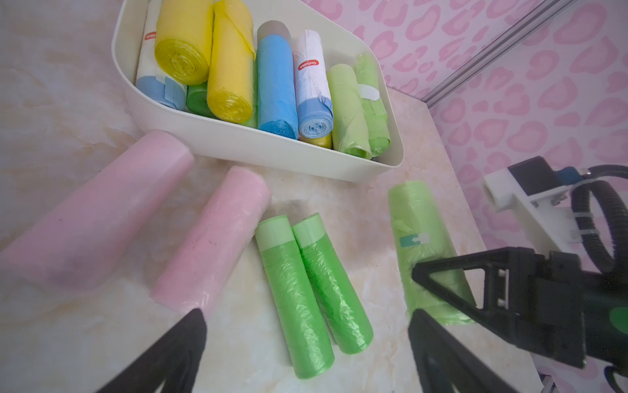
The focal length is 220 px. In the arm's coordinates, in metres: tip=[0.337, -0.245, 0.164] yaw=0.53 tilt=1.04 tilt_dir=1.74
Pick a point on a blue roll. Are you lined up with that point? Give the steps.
Blue roll: at (278, 120)
Where the gripper would land if lowered vertically: (224, 317)
Offset right in the picture ≈ 0.006 m
Offset up in the picture ≈ 0.169 m
Picture right, in the arm's axes = (cos(yaw), sin(yaw)) = (cos(0.53), sin(0.53)) = (0.863, 0.506)
Picture up, in the arm's axes = (-sin(yaw), cos(yaw)) = (-0.506, 0.863)
Move = offset right * picture right + offset up * picture up = 0.006 * (0.863, 0.506) + 0.169 * (-0.506, 0.863) = (-0.080, 0.149) m
Goal = tip + move = (0.337, -0.245) + (-0.080, 0.149) = (0.257, -0.096) m
Length of the move = sqrt((-0.080)^2 + 0.149^2) = 0.169 m
Lined up (within 0.02 m)? 0.169 >= 0.02, so no
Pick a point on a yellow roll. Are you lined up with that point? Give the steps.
Yellow roll: at (230, 85)
Where the gripper would land if lowered vertically: (224, 317)
Offset right in the picture ≈ -0.046 m (measured in the arm's xy plane; from this camera angle, the point appears right of the landing spot)
Offset up in the picture ≈ 0.183 m
Picture right, in the arm's axes = (cos(yaw), sin(yaw)) = (cos(0.53), sin(0.53)) = (0.863, 0.506)
Picture up, in the arm's axes = (-sin(yaw), cos(yaw)) = (-0.506, 0.863)
Move = offset right * picture right + offset up * picture up = -0.046 * (0.863, 0.506) + 0.183 * (-0.506, 0.863) = (-0.132, 0.135) m
Goal = tip + move = (0.337, -0.245) + (-0.132, 0.135) = (0.205, -0.110) m
Length of the move = sqrt((-0.132)^2 + 0.135^2) = 0.189 m
Lined up (within 0.02 m)? 0.189 >= 0.02, so no
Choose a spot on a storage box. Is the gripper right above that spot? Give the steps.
Storage box: at (214, 138)
Where the gripper would land if lowered vertically: (224, 317)
Offset right in the picture ≈ -0.046 m
Offset up in the picture ≈ 0.145 m
Picture right, in the arm's axes = (cos(yaw), sin(yaw)) = (cos(0.53), sin(0.53)) = (0.863, 0.506)
Picture up, in the arm's axes = (-sin(yaw), cos(yaw)) = (-0.506, 0.863)
Move = offset right * picture right + offset up * picture up = -0.046 * (0.863, 0.506) + 0.145 * (-0.506, 0.863) = (-0.113, 0.102) m
Goal = tip + move = (0.337, -0.245) + (-0.113, 0.102) = (0.224, -0.143) m
Length of the move = sqrt((-0.113)^2 + 0.102^2) = 0.152 m
Lined up (within 0.02 m)? 0.152 >= 0.02, so no
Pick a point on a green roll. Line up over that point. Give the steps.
Green roll: at (337, 296)
Where the gripper would land if lowered vertically: (224, 317)
Offset right in the picture ≈ 0.108 m
Offset up in the picture ≈ 0.019 m
Picture right, in the arm's axes = (cos(yaw), sin(yaw)) = (cos(0.53), sin(0.53)) = (0.863, 0.506)
Picture up, in the arm's axes = (-sin(yaw), cos(yaw)) = (-0.506, 0.863)
Move = offset right * picture right + offset up * picture up = 0.108 * (0.863, 0.506) + 0.019 * (-0.506, 0.863) = (0.084, 0.071) m
Goal = tip + move = (0.337, -0.245) + (0.084, 0.071) = (0.421, -0.174) m
Length of the move = sqrt(0.084^2 + 0.071^2) = 0.110 m
Lined up already (within 0.02 m)? 0.110 >= 0.02, so no
